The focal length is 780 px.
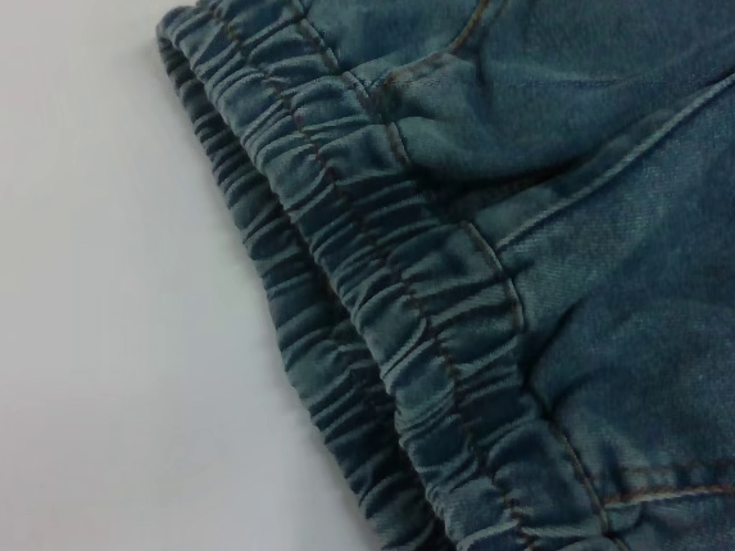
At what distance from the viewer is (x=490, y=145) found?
253 millimetres

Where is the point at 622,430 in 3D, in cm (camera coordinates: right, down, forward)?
(7.6, 4.6, 23.6)

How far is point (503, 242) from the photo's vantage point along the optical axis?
0.243m

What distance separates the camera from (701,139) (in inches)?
9.89

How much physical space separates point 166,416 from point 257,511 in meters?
0.041

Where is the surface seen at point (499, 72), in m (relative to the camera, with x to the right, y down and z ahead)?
(0.044, -0.067, 0.261)

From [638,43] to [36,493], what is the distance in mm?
241

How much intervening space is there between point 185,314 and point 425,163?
91 mm

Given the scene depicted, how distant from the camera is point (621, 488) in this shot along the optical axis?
0.759ft

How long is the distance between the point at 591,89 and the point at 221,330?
14.3cm

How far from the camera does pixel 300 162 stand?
0.818 feet

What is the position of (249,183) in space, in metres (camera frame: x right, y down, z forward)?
(-0.039, -0.031, 0.259)

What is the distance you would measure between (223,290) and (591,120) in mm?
131

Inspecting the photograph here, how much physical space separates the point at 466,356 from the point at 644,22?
5.11 inches

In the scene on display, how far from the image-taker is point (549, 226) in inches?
9.61

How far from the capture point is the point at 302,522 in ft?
0.766

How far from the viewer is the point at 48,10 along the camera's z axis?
0.284 meters

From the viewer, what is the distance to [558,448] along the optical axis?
23.4 centimetres
